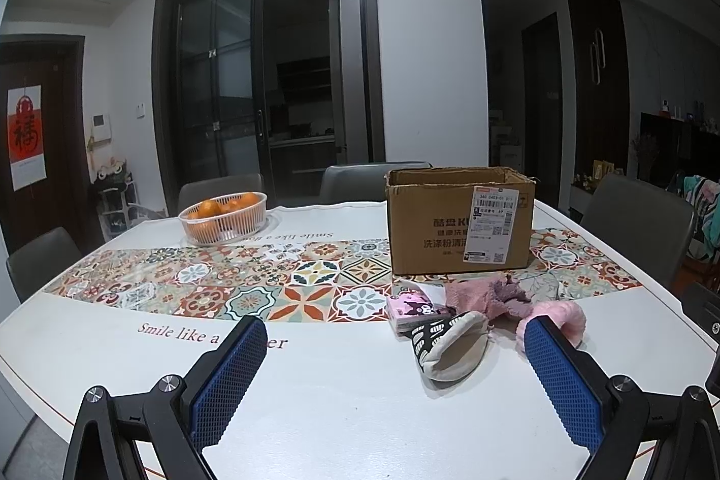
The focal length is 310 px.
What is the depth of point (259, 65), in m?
1.572
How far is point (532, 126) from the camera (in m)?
3.327
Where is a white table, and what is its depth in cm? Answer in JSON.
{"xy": [349, 417], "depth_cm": 25.6}
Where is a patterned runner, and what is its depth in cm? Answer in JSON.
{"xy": [222, 285], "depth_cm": 49.6}
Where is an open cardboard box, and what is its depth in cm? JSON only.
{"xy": [458, 222], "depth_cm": 47.2}
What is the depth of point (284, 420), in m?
0.248
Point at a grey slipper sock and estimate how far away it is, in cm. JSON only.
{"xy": [453, 351], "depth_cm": 30.2}
